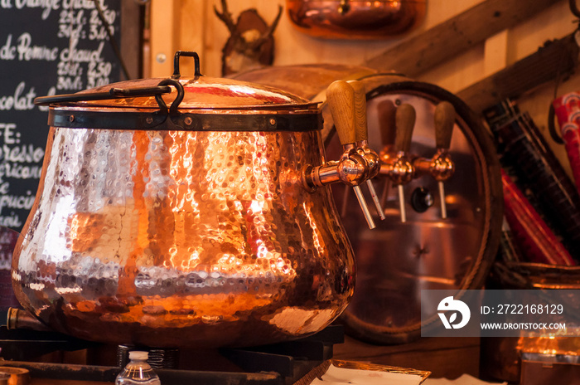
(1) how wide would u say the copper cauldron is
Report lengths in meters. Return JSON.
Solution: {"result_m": 0.50}
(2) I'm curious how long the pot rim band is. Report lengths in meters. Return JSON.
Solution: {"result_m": 0.44}
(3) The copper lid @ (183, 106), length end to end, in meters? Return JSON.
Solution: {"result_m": 0.46}
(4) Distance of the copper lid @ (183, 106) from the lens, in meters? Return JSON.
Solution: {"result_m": 1.93}
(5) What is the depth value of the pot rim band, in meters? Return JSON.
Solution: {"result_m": 1.92}
